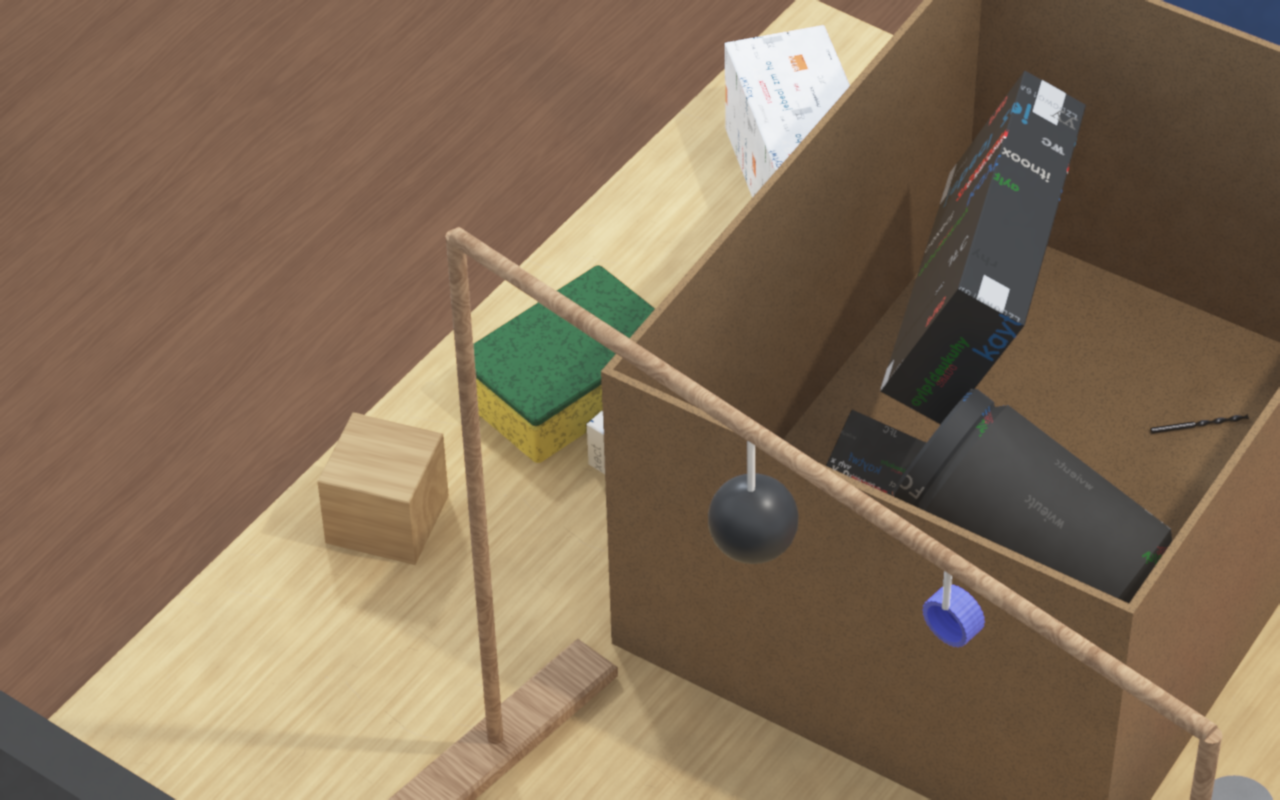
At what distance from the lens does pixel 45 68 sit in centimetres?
345.3

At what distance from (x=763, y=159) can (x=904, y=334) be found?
0.285m

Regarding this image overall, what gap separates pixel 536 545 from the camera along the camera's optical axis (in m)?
1.998

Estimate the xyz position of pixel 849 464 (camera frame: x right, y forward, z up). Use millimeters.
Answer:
(114, 1921, -35)

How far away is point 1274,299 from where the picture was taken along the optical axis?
2069 millimetres

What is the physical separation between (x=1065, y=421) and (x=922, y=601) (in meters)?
0.319

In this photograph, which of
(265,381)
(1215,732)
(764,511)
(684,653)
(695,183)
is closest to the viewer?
(1215,732)

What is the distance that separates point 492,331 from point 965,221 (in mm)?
322

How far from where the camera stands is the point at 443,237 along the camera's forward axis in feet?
10.778

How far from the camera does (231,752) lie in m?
1.904

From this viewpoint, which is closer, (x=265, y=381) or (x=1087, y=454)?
(x=1087, y=454)

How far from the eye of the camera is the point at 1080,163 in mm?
2085

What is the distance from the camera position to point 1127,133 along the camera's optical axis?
2.047 metres

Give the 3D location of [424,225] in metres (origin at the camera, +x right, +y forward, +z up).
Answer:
(-0.201, 3.296, 0.163)

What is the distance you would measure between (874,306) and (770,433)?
57.8cm

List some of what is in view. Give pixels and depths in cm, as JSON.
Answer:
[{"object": "cap", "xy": [954, 618], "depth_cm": 152.0}, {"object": "box", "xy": [985, 249], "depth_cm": 182.6}]

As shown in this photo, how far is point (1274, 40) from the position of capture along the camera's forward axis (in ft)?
7.832
